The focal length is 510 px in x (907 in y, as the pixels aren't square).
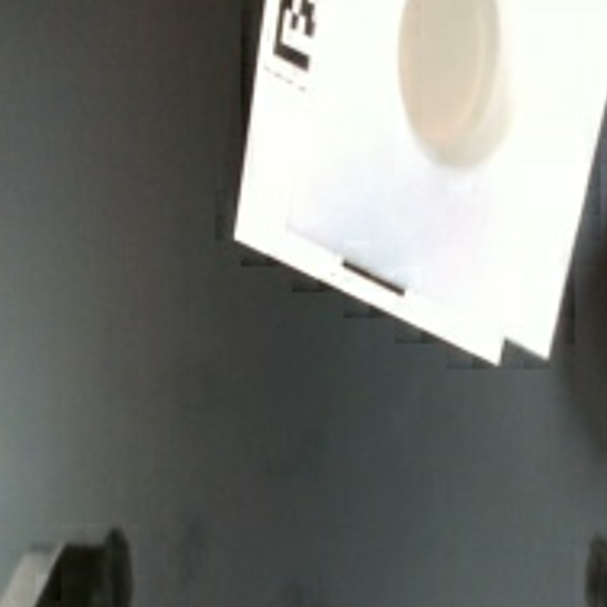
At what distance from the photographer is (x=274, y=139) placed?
0.159m

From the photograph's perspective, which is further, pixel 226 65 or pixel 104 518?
pixel 104 518

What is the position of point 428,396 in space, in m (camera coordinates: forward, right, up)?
(0.169, 0.042, -0.018)

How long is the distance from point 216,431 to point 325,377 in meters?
0.038

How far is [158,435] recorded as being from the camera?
0.173 meters

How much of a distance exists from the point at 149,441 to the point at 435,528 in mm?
100

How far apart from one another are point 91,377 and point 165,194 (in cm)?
4.3

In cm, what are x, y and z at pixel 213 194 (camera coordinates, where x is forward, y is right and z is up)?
(16.2, -2.8, 1.9)

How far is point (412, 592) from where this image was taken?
0.588 feet

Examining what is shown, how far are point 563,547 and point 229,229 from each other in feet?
0.431

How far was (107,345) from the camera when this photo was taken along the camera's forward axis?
17.0 centimetres

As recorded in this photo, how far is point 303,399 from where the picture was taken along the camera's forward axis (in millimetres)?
171

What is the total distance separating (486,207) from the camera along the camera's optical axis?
10.3 cm

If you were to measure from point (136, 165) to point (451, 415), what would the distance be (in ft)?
0.369

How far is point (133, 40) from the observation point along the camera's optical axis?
0.515 feet

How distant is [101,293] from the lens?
0.549ft

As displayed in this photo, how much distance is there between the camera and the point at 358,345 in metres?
0.168

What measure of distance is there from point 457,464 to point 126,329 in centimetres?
11.4

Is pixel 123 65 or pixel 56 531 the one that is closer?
pixel 123 65

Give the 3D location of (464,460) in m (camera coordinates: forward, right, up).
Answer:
(0.172, 0.055, -0.030)

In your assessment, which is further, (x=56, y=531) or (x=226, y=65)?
(x=56, y=531)
